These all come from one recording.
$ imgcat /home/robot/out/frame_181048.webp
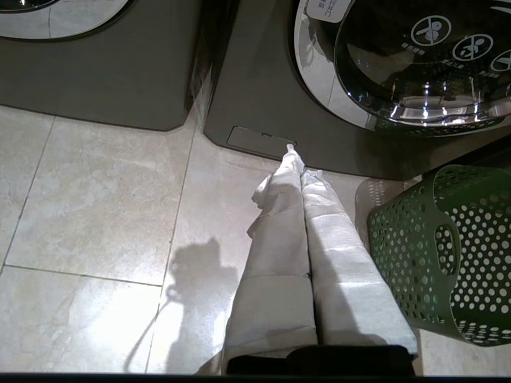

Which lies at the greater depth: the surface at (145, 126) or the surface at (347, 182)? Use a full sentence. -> Of the surface at (145, 126) and the surface at (347, 182), the one farther from the camera is the surface at (347, 182).
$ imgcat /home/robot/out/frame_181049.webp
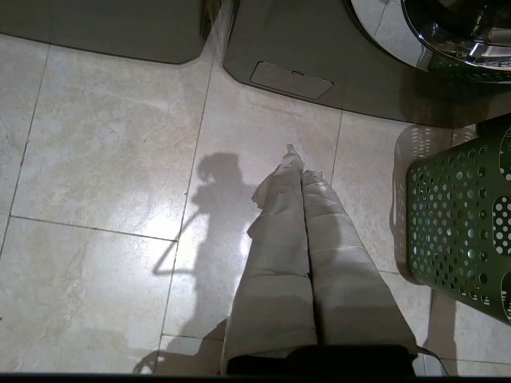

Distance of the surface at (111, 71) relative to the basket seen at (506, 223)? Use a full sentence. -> Taking depth into account, the basket seen at (506, 223) and the surface at (111, 71) are 33.4 inches apart.
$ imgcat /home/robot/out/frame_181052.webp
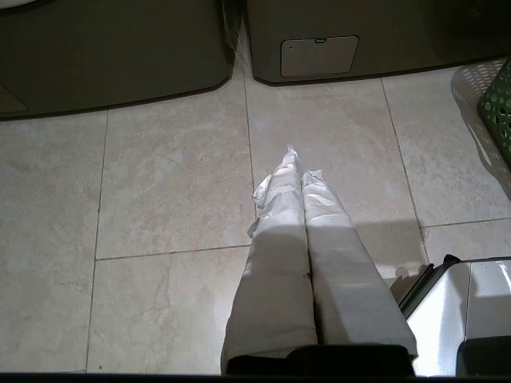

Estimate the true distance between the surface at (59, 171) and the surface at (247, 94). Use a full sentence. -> The vector from the surface at (59, 171) to the surface at (247, 94) has a length of 18.8 inches.
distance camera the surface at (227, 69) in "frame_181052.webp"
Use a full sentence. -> The scene depth at the surface at (227, 69) in "frame_181052.webp" is 33.0 inches.
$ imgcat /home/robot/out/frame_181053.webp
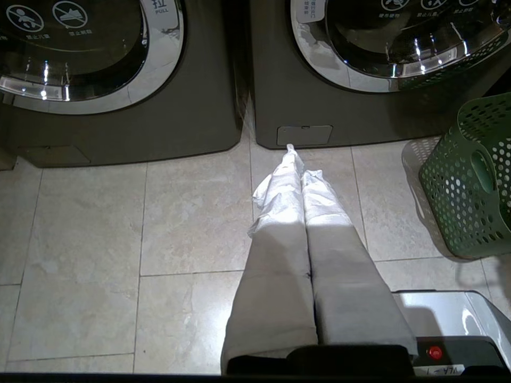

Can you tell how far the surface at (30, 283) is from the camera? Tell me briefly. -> The surface at (30, 283) is at a depth of 40.8 inches.
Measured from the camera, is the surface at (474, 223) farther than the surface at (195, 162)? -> no
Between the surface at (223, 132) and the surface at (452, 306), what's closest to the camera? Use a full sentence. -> When the surface at (223, 132) and the surface at (452, 306) are compared by distance to the camera, the closer is the surface at (452, 306).
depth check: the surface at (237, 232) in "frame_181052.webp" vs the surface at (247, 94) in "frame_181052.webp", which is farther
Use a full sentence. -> Of the surface at (237, 232) in "frame_181052.webp" and the surface at (247, 94) in "frame_181052.webp", the more distant from the viewpoint is the surface at (247, 94) in "frame_181052.webp".
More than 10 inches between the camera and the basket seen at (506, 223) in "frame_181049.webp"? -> yes
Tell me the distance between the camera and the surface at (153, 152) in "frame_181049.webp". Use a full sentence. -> Seen from the camera, the surface at (153, 152) in "frame_181049.webp" lies at a depth of 31.0 inches.
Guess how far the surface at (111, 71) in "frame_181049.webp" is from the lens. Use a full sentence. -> From the lens, the surface at (111, 71) in "frame_181049.webp" is about 30.8 inches away.
